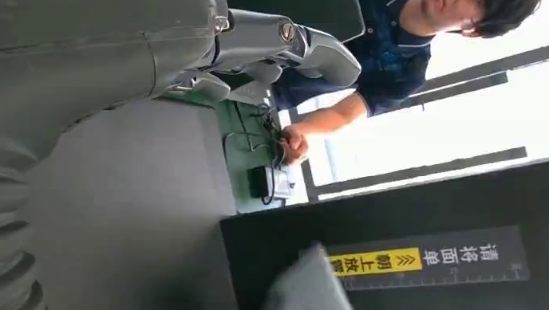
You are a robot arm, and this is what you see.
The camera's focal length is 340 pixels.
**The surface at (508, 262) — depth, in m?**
Its depth is about 0.294m.

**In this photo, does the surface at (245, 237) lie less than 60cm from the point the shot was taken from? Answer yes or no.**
Yes.

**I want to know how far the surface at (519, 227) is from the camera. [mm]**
The camera is 292mm from the surface at (519, 227).

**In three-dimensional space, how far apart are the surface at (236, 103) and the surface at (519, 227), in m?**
0.459m or so.

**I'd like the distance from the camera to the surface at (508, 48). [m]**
Close to 2.672m.

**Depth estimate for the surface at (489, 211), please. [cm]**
Depth: 30.1cm.

